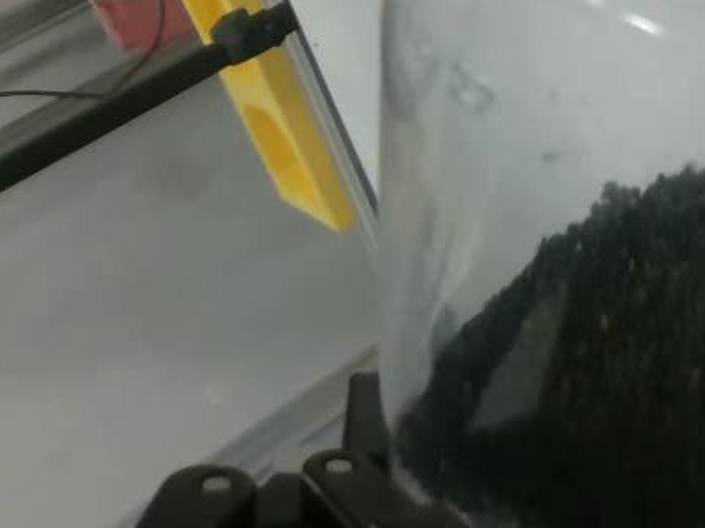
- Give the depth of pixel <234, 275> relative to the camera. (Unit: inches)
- 53.8in.
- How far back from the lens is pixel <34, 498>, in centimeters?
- 115.9cm.
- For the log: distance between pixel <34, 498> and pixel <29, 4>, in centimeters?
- 196.4cm.
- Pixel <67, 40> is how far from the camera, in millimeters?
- 2488mm.
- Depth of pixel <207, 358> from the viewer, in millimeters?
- 1245mm.
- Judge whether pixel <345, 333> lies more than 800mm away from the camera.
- Yes.
